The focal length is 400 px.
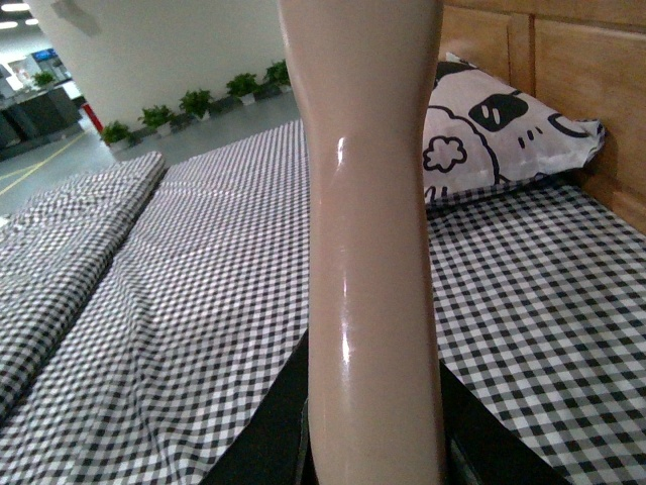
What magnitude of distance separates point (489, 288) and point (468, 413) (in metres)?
0.514

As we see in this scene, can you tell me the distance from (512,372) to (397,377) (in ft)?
1.447

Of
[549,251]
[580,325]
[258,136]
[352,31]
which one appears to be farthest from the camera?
[258,136]

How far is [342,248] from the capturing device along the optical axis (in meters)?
0.077

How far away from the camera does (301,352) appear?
84 mm

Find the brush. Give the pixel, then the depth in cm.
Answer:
[368, 202], 7.9 cm

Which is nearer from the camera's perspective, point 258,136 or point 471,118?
point 471,118

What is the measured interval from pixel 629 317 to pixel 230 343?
0.532 metres

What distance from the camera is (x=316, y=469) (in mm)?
68

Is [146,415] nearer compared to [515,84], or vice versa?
[146,415]

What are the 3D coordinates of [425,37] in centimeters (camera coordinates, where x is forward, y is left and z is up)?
(9.0, -2.3, 4.7)

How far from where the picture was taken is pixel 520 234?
0.608m

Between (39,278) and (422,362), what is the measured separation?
1075 millimetres

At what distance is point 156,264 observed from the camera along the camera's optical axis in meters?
0.935

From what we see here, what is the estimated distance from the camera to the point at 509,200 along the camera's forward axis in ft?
2.240

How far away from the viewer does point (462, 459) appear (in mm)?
71

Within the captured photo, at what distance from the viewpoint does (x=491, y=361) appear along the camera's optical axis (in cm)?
46.3

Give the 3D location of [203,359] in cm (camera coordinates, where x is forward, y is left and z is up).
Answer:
(62.8, 18.7, -17.5)
